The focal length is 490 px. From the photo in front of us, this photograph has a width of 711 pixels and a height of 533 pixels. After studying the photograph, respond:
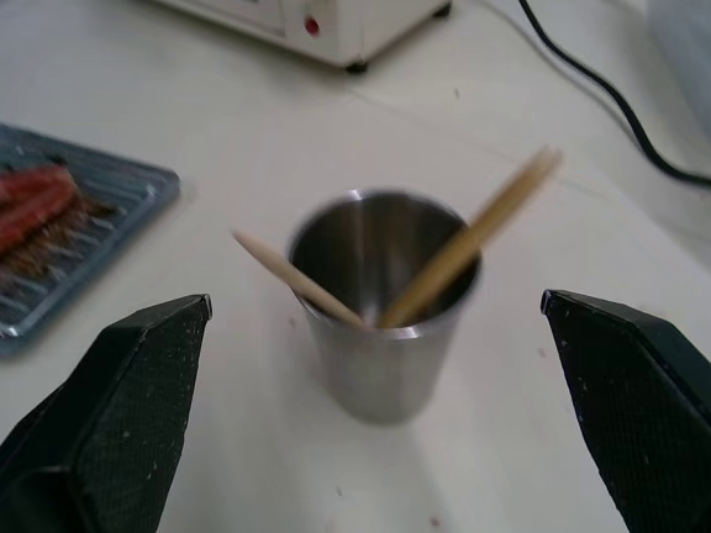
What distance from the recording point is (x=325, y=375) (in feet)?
0.744

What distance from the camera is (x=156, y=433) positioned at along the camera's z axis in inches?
2.96

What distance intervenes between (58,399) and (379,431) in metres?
0.166

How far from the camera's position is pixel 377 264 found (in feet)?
0.663

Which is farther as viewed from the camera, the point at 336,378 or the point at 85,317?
the point at 85,317

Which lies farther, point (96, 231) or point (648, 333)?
point (96, 231)

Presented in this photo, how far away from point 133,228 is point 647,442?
28.2 centimetres

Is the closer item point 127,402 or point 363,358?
point 127,402

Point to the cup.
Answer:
(383, 317)

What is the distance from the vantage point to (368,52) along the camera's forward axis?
1.244ft

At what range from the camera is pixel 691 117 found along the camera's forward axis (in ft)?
1.129

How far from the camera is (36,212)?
0.285 metres

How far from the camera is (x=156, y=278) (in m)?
0.270

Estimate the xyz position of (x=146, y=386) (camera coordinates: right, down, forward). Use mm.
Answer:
(-31, 18, 73)

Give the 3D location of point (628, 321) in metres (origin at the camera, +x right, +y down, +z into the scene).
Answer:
(0.043, 0.009, 0.076)

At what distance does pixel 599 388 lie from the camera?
0.083m

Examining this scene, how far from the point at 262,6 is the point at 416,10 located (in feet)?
0.423

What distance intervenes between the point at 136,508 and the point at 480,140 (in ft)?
1.067
